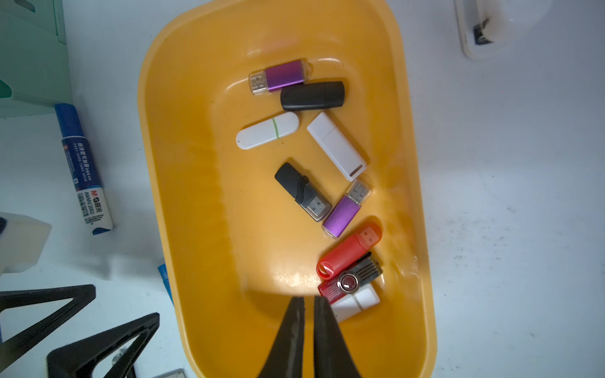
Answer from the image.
Operator: Left/right offset of the storage box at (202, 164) with respect to the end effector?
[a] left 87 mm [b] right 87 mm
Robot: a
Operator: how far is the storage box off the gripper line vertically in the hand cam
[a] up 23 mm [b] down 23 mm
Robot: a
Operator: Depth reading at the storage box?
[a] 184 mm [b] 362 mm [c] 94 mm [d] 48 mm
Robot: a
